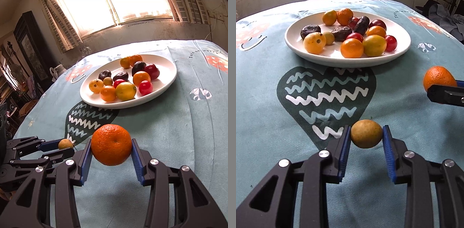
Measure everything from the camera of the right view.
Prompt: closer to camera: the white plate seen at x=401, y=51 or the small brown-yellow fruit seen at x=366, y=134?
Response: The small brown-yellow fruit.

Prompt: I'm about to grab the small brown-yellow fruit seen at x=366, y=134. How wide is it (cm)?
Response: Approximately 2.8 cm.

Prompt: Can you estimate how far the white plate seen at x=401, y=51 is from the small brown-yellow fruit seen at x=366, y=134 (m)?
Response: Approximately 0.143 m.

